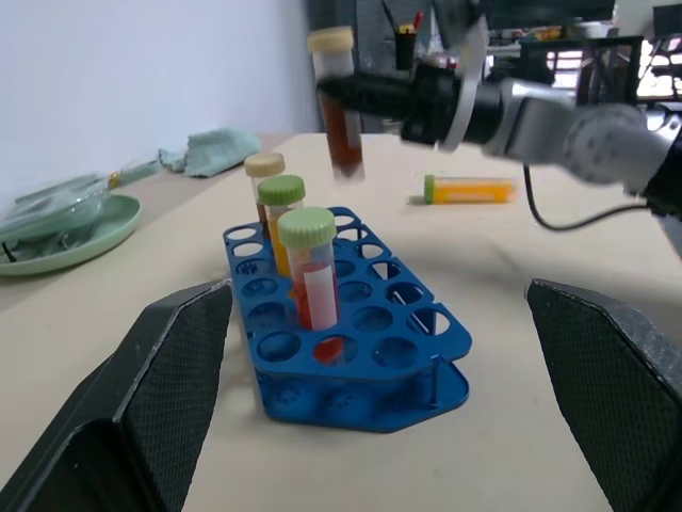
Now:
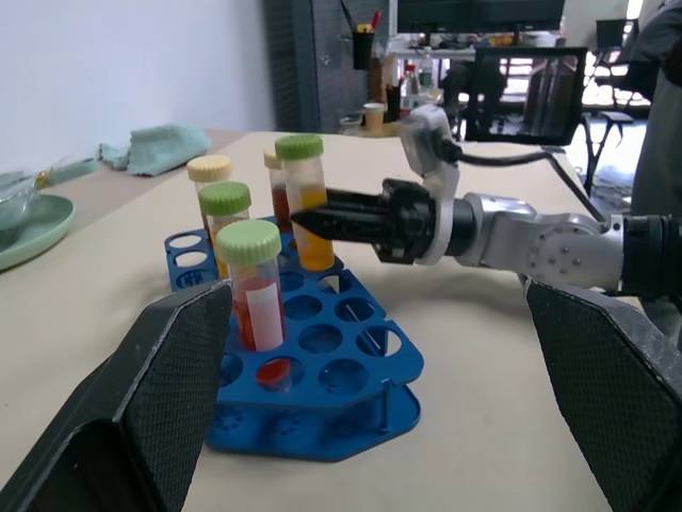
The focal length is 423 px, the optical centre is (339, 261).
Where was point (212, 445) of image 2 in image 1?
[273, 415]
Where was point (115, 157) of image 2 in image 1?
[174, 160]
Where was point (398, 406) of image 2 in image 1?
[447, 384]
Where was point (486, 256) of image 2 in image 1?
moved
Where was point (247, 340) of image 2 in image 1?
[304, 320]
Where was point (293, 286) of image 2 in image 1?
[344, 272]
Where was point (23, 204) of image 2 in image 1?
[98, 203]
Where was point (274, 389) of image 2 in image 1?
[330, 363]
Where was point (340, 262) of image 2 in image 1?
[388, 251]
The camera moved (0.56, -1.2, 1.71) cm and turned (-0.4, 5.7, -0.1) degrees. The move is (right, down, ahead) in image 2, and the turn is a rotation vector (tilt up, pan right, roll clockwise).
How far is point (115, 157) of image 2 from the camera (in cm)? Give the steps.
Same point in image 1: (174, 160)
Lens distortion: small
With the camera's turn undone = (174, 160) rotated by (0.4, -5.7, 0.1) degrees = (123, 152)
Shift in x = 123 - 115 = 8 px, too small to triangulate
Depth by eye: about 71.6 cm
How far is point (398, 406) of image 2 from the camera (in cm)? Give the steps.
Same point in image 1: (447, 384)
Lens distortion: small
With the camera's turn undone = (447, 384) rotated by (0.4, -5.7, 0.1) degrees = (403, 379)
Shift in y = 379 - 406 = -27 px
Pixels from centre = 379 - 261 = 118 px
Depth = (focal length * move down - pixels from centre * move ahead) / shift = (423 * (-1.2) - 118 * 1.71) / (-27) = (-507.6 - 201.78) / (-27) = -709.38 / (-27) = 26.3 cm
